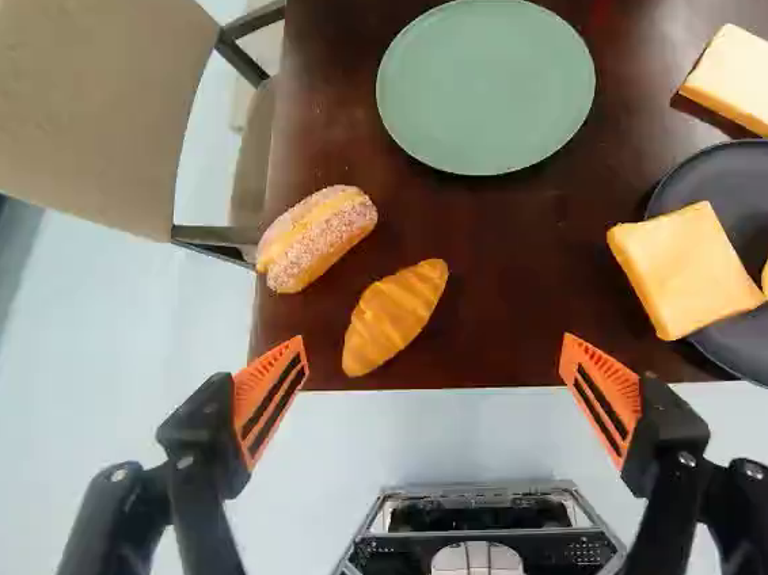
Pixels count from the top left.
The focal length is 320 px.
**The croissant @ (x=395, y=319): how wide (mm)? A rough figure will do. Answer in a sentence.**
The span of the croissant @ (x=395, y=319) from edge to edge is 66 millimeters.

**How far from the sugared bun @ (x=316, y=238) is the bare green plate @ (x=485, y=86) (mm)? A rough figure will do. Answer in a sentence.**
The 3D distance between the bare green plate @ (x=485, y=86) and the sugared bun @ (x=316, y=238) comes to 269 millimeters.

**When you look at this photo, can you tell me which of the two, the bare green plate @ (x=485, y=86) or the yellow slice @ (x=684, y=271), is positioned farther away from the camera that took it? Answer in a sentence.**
Checking the bare green plate @ (x=485, y=86) against the yellow slice @ (x=684, y=271), the farther from the camera turns out to be the bare green plate.

